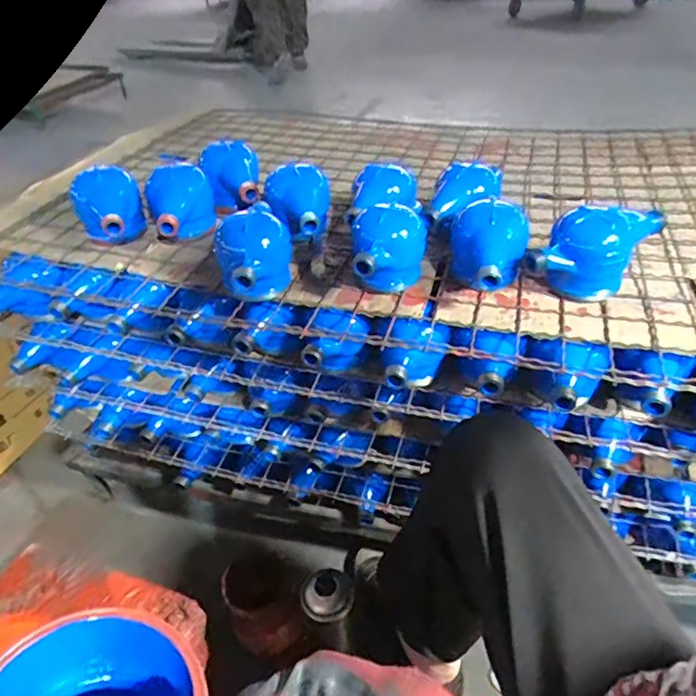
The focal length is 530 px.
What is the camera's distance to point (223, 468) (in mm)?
785

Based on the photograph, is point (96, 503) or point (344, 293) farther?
point (96, 503)

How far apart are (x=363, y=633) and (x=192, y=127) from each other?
94.8 cm

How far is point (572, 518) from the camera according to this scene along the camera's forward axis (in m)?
0.393

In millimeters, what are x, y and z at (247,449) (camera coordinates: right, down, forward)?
(-151, 152, 800)

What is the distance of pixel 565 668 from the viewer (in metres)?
0.361

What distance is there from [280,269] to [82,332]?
314 millimetres

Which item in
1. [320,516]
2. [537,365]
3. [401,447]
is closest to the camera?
[537,365]

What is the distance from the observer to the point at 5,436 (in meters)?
1.013

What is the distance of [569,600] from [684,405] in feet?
0.915

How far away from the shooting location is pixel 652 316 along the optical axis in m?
0.551

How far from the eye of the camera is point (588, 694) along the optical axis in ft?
1.156

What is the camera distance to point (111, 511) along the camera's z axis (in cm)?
93.8

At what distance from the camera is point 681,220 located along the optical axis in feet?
2.294

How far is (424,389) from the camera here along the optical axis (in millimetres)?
625

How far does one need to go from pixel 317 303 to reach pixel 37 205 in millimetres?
498

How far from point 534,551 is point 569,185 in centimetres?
63.7

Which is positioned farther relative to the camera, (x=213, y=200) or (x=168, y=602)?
(x=213, y=200)

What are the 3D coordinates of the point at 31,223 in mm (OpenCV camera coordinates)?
(-435, -171, 732)

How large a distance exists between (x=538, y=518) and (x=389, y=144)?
78.6 cm

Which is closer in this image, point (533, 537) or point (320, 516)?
point (533, 537)

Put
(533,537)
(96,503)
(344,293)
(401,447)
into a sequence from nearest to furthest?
(533,537) < (344,293) < (401,447) < (96,503)

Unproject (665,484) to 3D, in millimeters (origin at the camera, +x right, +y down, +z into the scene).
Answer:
(375, 161, 630)
